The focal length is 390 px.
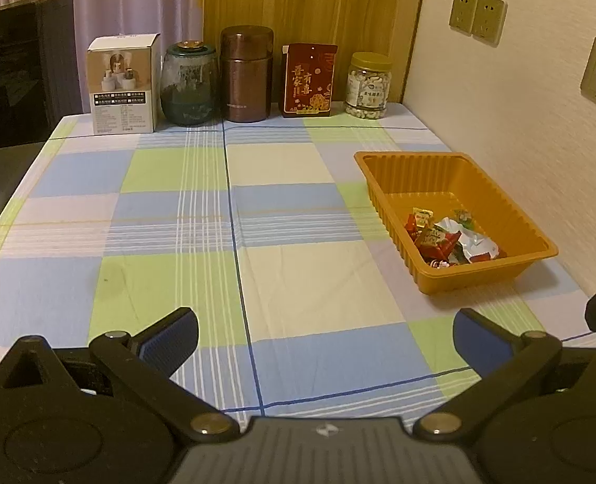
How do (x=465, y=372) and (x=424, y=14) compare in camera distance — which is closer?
(x=465, y=372)

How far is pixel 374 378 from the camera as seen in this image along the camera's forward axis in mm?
365

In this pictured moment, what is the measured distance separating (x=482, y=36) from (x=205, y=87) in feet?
1.814

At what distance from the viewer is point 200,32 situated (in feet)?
2.431

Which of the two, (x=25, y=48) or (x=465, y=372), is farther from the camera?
(x=25, y=48)

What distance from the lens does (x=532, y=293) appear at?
0.458 meters

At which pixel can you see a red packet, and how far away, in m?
(309,80), 0.773 m

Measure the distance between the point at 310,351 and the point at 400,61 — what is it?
778 millimetres

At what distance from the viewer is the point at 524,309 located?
437 millimetres

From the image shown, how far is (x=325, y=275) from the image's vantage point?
47.5 cm

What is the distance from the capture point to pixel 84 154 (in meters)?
0.654

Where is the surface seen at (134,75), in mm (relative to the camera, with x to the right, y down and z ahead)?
(-313, -307, 648)

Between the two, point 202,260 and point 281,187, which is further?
point 281,187

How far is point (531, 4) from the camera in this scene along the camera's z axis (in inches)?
18.33

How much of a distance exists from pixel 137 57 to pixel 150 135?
0.160 meters

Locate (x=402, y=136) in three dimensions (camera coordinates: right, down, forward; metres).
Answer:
(0.221, -0.222, 0.792)

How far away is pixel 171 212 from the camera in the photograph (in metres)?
0.549

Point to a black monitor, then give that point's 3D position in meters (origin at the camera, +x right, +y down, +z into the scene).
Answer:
(11, 79), at (-0.730, -0.388, 0.726)

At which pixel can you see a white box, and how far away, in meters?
(122, 84), 0.653 meters

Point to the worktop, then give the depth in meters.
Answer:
(284, 220), 0.553 meters

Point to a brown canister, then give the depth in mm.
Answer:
(246, 74), 731 mm

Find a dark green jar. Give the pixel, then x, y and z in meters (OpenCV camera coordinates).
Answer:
(188, 84), at (-0.221, -0.306, 0.710)

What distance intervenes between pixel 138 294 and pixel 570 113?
0.631m
